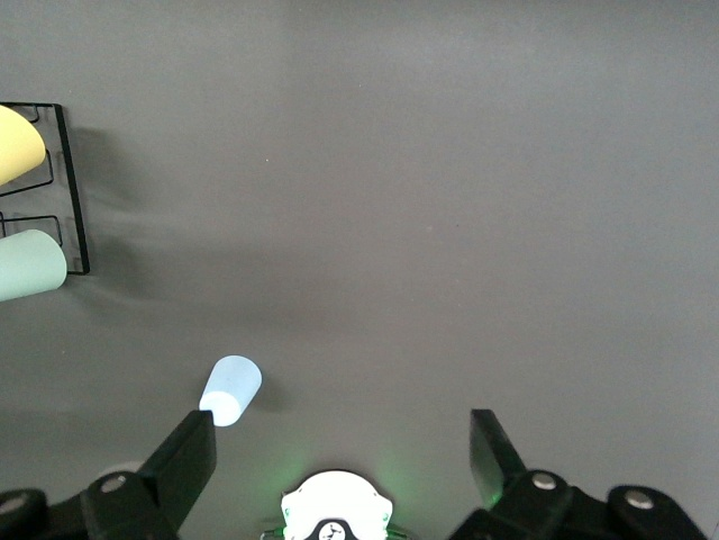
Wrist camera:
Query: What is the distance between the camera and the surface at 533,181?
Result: 57.2cm.
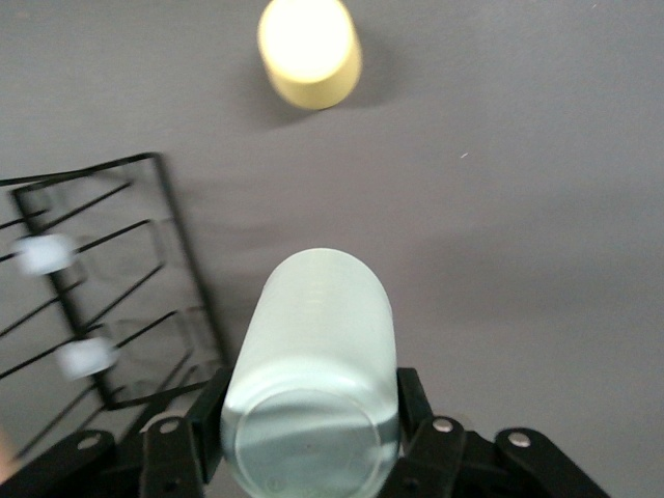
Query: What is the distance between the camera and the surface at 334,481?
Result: 12.1cm.
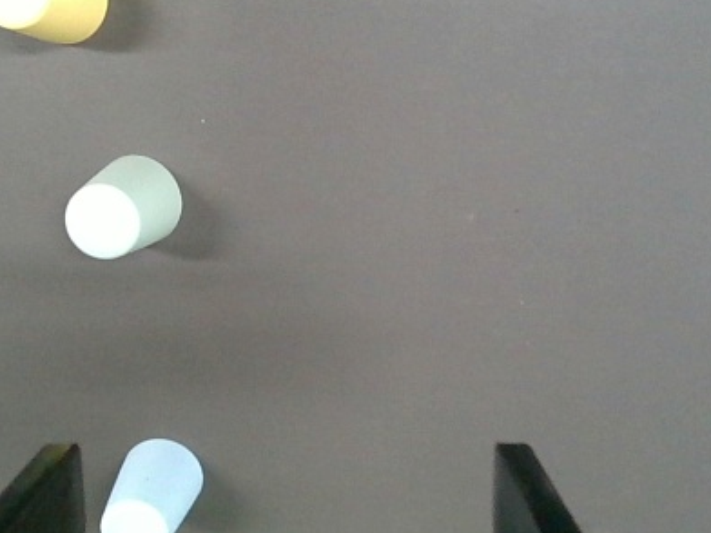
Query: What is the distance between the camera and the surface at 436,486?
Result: 66.1cm.
